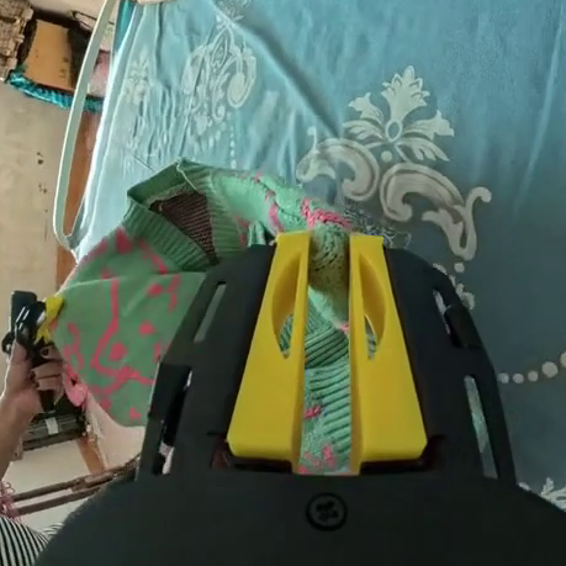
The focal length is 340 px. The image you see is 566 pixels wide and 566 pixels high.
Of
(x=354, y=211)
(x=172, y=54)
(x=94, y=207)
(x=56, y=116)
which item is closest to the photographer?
(x=354, y=211)

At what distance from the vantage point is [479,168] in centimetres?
27.7

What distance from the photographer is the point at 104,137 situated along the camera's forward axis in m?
0.92

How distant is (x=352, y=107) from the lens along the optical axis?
0.36 metres

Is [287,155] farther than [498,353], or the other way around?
[287,155]

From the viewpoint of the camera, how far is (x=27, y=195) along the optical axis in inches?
106.67

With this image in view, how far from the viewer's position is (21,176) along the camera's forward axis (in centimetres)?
259.5

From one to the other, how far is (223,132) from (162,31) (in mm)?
434

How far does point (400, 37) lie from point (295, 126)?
0.18 meters

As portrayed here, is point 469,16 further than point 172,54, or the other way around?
point 172,54

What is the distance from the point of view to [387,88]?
328 mm

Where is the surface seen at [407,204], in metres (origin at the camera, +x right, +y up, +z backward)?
(0.128, 0.081, -0.334)

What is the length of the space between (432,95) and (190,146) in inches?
17.80

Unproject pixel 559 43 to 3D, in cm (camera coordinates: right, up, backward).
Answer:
(24.6, 21.3, -19.6)

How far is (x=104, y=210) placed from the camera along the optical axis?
920mm

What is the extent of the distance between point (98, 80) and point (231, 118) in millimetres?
2039

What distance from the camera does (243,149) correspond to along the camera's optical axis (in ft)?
1.65

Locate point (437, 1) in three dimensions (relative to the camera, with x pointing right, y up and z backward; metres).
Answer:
(0.158, 0.300, -0.266)

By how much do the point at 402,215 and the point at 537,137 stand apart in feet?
0.51

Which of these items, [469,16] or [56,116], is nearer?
[469,16]

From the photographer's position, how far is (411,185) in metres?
0.33

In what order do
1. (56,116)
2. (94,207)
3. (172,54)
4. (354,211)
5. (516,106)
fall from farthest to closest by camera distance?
(56,116), (94,207), (172,54), (354,211), (516,106)

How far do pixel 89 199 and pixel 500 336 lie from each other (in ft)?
3.75
